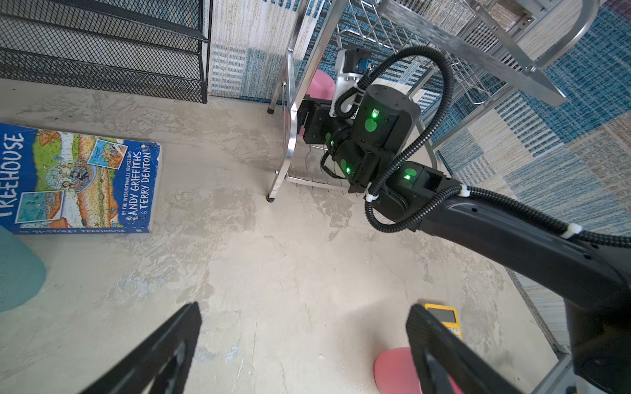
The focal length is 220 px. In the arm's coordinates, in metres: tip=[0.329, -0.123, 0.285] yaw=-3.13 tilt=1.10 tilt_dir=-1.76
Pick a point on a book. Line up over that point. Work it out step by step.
Book: pixel (78, 177)
Spot straight below the gripper: (227, 341)
Offset right in the picture ≈ -0.230 m
Offset up in the picture ≈ 0.174 m
Picture right, in the arm's axes = (cos(yaw), sin(yaw)) = (cos(-3.13), sin(-3.13)) = (-1.000, -0.012)
Picture up, in the arm's axes = (-sin(yaw), cos(yaw)) = (0.012, -1.000)
Move = offset right × picture right + offset up × picture up = -0.230 × (-1.000, -0.012) + 0.174 × (0.012, -1.000) = (0.232, -0.171) m
New position = tip + move = (0.329, -0.123) + (0.232, -0.171) = (0.561, -0.294) m
Length of the move = √(0.232² + (-0.171)²) = 0.288 m
Lined up to begin with (within 0.02 m)? 0.288 ≥ 0.02, so no
